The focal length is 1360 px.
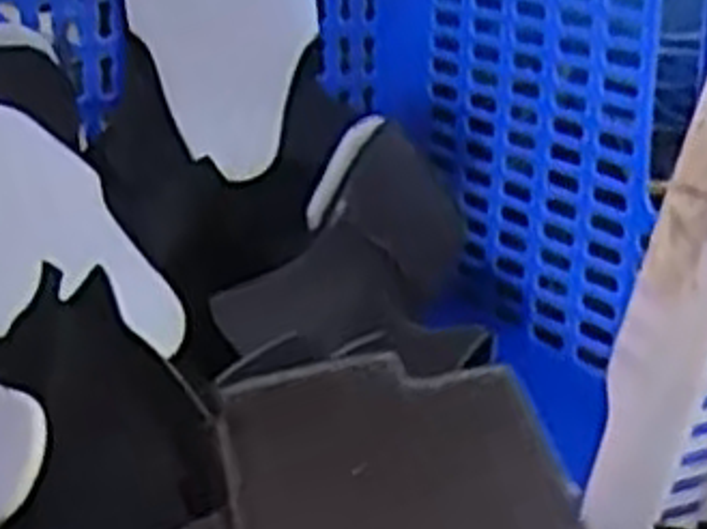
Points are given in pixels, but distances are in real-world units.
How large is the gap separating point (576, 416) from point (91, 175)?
27.1 cm

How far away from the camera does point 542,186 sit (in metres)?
0.685

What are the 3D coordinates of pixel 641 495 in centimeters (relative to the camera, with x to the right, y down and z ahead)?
(11.0, 8.8, 53.7)

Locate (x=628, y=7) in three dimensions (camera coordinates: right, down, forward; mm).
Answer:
(125, -117, 623)

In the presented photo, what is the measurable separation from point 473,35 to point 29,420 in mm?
323

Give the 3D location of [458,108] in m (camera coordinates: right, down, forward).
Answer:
(0.056, -0.083, 0.729)

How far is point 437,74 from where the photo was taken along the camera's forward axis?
0.748 m

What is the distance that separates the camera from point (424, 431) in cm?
26.8

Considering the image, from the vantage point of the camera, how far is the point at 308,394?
26.0 cm

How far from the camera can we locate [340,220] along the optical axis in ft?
2.134

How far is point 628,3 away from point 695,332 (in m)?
0.178

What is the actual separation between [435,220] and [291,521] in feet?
1.406

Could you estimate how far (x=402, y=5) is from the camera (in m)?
0.732

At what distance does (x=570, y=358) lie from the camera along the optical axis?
68.9 cm

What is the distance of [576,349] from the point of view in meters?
0.688

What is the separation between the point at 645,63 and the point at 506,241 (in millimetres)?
134

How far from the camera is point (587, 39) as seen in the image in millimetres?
659
